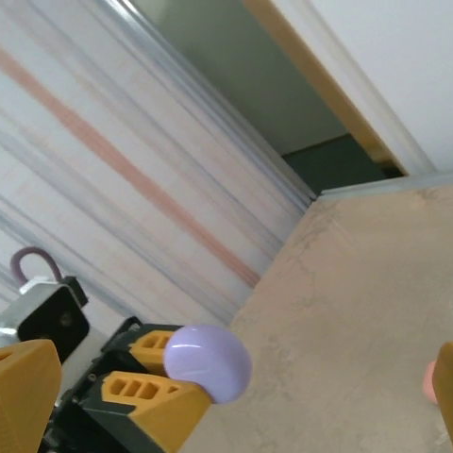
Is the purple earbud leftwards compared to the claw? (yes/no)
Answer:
Yes
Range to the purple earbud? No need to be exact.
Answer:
About 19 cm
